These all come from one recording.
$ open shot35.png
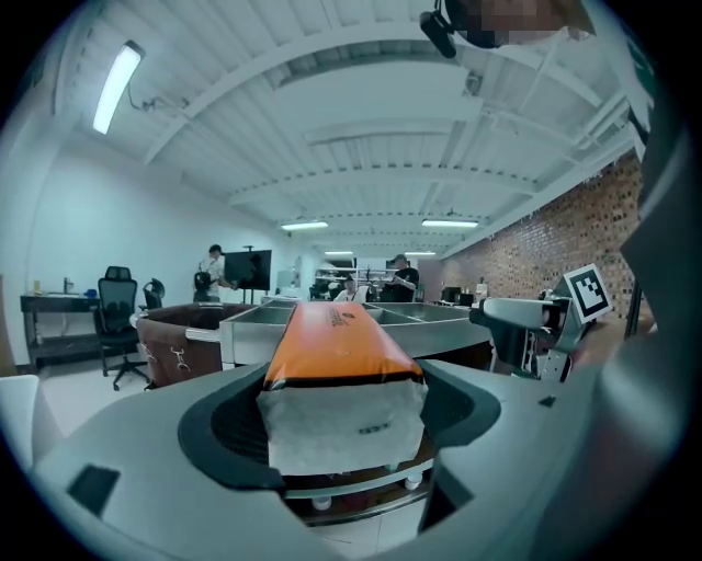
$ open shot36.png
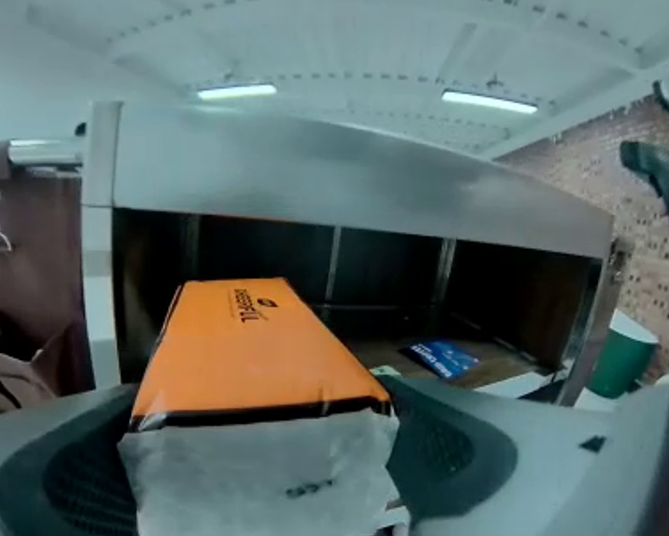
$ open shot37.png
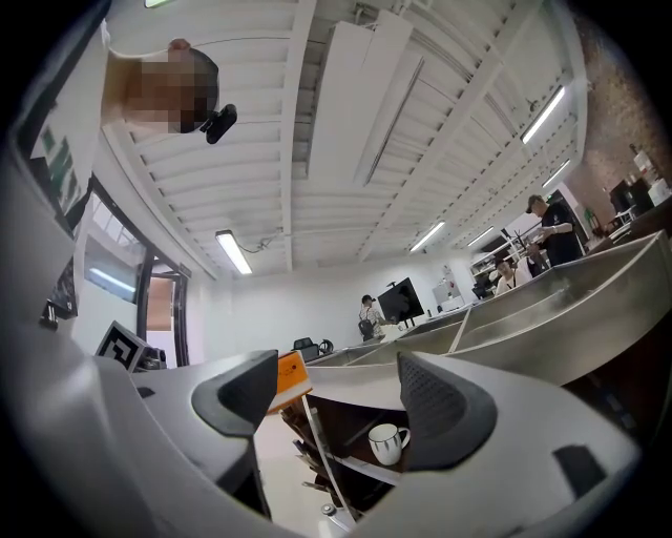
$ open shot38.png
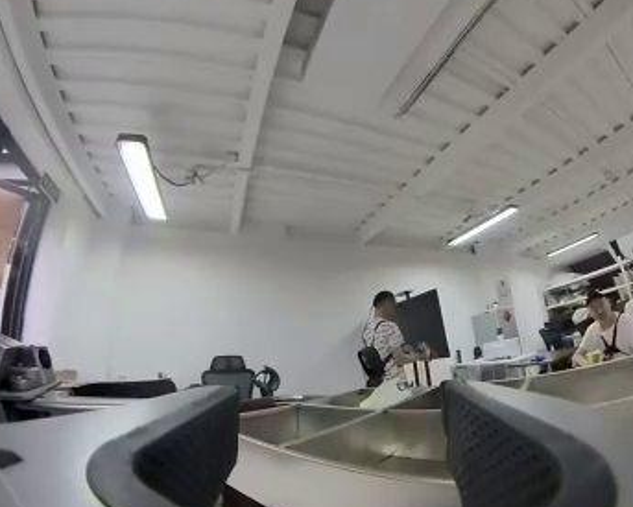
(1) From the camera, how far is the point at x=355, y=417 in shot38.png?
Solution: 0.47 meters
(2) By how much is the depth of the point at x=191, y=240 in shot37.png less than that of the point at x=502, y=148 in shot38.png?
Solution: 0.51 meters
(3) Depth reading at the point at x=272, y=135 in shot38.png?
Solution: 2.30 meters
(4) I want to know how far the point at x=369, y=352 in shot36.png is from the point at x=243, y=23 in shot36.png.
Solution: 2.97 meters
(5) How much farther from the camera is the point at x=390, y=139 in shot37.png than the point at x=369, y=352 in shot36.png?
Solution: 1.04 meters
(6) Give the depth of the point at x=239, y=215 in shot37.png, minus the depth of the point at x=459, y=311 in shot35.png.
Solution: 1.42 meters
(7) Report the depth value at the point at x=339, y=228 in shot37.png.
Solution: 3.00 meters
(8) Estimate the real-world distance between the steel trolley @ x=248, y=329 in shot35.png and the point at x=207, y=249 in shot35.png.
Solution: 3.45 meters
